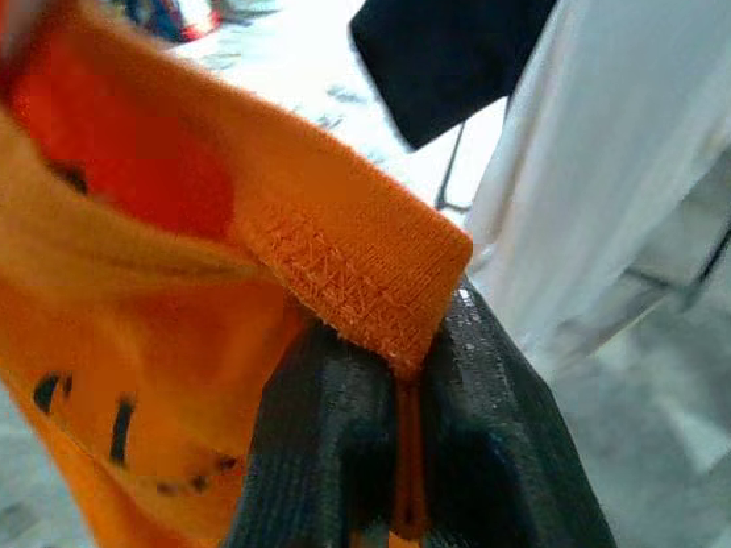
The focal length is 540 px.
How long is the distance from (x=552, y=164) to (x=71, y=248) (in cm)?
56.1

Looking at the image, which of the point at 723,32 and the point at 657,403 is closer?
the point at 723,32

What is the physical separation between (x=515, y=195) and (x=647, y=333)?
0.633 m

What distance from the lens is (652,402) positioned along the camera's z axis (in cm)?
95.1

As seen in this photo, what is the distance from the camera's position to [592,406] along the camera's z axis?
940 millimetres

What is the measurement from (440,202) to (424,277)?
1.202 meters

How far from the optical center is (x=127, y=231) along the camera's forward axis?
78mm

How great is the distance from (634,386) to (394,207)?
41.11 inches

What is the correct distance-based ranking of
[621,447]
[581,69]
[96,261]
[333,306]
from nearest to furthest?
[333,306] → [96,261] → [581,69] → [621,447]

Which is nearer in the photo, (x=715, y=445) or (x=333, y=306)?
(x=333, y=306)

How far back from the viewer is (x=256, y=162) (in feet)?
0.241

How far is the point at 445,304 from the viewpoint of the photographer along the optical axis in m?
0.066

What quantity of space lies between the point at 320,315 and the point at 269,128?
0.090ft

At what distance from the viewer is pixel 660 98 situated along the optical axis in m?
0.563

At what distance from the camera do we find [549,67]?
48.6 centimetres

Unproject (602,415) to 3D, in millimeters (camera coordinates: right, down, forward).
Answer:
(405, 242, 928)

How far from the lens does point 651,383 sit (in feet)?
3.200

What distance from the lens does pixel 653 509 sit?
33.22 inches

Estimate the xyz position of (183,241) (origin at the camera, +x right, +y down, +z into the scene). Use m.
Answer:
(-0.027, -0.005, 0.077)

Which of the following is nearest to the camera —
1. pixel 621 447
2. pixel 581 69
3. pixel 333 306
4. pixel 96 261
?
pixel 333 306

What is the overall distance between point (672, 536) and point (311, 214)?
0.977 metres

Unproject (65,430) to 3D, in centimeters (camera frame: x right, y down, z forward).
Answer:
(-7.9, 4.1, 13.8)

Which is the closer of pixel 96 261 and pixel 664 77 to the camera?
pixel 96 261
